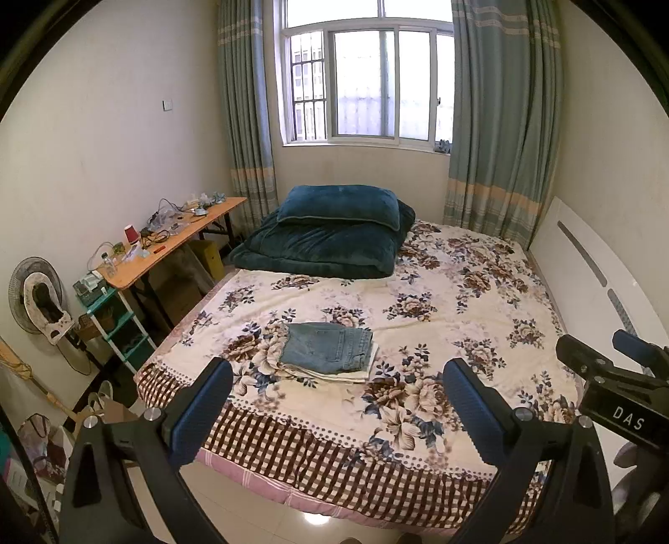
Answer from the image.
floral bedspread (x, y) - column 439, row 317
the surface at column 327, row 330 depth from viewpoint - 88.6cm
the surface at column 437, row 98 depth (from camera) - 141.5cm
